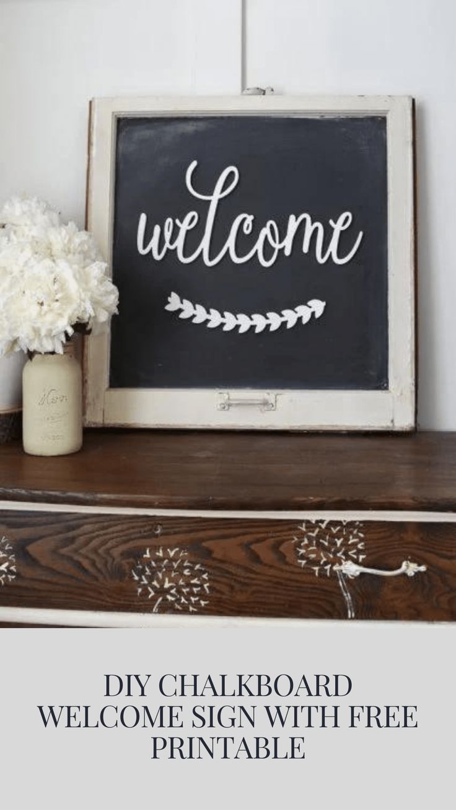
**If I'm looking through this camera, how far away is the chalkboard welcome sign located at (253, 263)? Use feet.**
5.4

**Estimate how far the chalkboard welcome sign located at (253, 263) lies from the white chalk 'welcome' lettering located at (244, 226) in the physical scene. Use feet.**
0.2

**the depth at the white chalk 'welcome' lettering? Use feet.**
5.4

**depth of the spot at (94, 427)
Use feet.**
5.4

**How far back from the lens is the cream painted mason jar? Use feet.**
4.8

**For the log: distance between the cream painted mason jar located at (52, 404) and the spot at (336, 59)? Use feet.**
2.7

